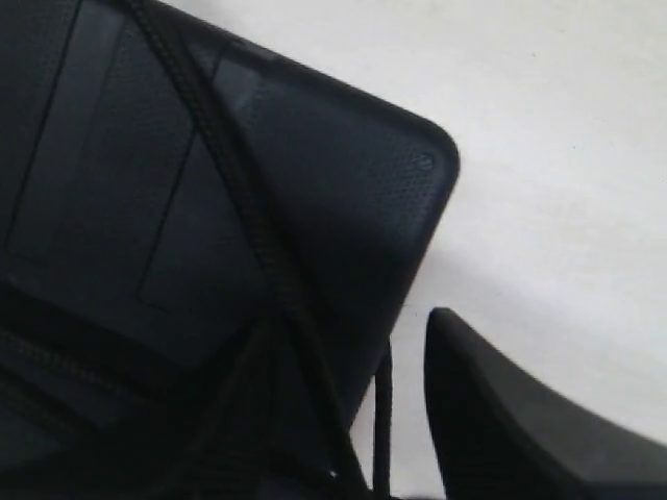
From where the picture was taken, pixel [587, 285] is about 22 centimeters away.
The camera is separated from pixel [181, 79] by 14 centimeters.
The camera's distance to pixel [516, 165] comes out to 21 centimeters.
